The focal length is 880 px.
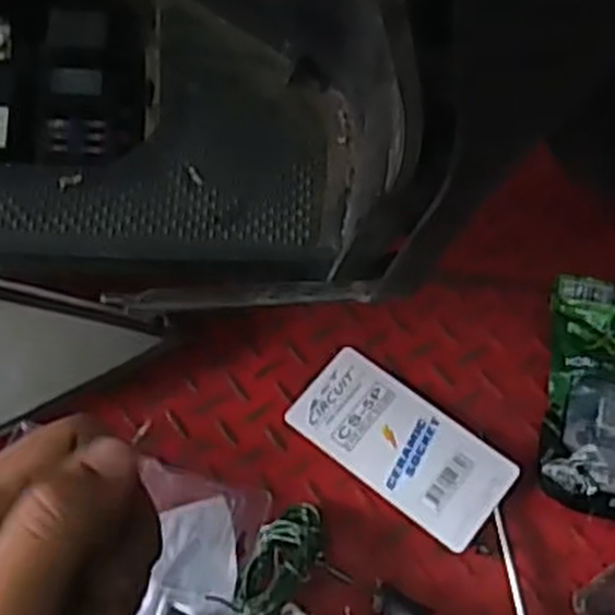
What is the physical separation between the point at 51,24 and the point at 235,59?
0.290 feet

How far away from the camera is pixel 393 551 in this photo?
554mm

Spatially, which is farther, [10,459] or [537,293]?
[537,293]

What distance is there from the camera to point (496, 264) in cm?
64.4

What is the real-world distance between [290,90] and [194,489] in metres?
0.295

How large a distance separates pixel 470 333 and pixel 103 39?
13.03 inches

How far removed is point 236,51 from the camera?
39.7 cm

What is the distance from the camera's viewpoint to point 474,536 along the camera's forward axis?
1.807 feet

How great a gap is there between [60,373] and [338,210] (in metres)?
0.327

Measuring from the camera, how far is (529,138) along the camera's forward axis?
295mm

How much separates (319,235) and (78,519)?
0.160m

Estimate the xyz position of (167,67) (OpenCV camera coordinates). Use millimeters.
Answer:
(-61, -105, 388)

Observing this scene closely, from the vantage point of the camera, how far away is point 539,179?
63.6 cm

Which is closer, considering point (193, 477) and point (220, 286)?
point (220, 286)

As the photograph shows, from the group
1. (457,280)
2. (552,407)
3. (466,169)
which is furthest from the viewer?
(457,280)

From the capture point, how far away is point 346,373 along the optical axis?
0.609 m

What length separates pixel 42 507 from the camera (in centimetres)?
24.4

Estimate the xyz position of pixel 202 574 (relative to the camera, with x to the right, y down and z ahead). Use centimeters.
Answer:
(-6.5, 16.7, 55.5)

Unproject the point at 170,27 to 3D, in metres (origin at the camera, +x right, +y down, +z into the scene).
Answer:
(-0.061, -0.126, 0.400)

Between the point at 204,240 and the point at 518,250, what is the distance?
34.7 centimetres

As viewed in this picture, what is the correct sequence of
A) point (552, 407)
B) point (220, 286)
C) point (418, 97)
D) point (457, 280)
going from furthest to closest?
point (457, 280)
point (552, 407)
point (220, 286)
point (418, 97)

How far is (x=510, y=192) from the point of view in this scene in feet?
2.098

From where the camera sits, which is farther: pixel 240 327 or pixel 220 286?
pixel 240 327
